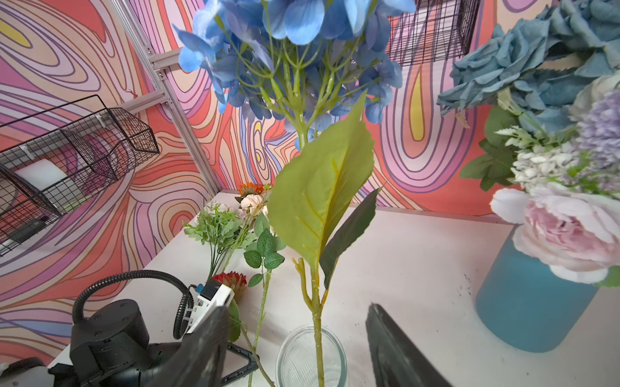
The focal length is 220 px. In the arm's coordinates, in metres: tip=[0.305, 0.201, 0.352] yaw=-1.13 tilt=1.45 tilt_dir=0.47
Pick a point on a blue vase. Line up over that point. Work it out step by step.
Blue vase: pixel (530, 305)
Where the gripper would land: below the image
Error right in the image ≈ 0.252 m
Error up in the image ≈ 0.100 m
Image right, in the arm's axes = (cos(yaw), sin(yaw)) = (cos(-1.13), sin(-1.13)) = (0.427, -0.904)
Image up, in the arm's axes = (-sin(yaw), cos(yaw)) = (0.904, 0.427)
Move = error right * image right + error up * image up = 0.252 * (0.427, -0.904) + 0.100 * (0.904, 0.427) = (0.198, -0.185) m
New position = tip + move = (0.305, 0.201) + (0.198, -0.185) = (0.503, 0.016) m
Distance to move = sqrt(0.198^2 + (-0.185)^2) = 0.271 m
Lined up to begin with (within 0.02 m)? 0.271 >= 0.02, so no
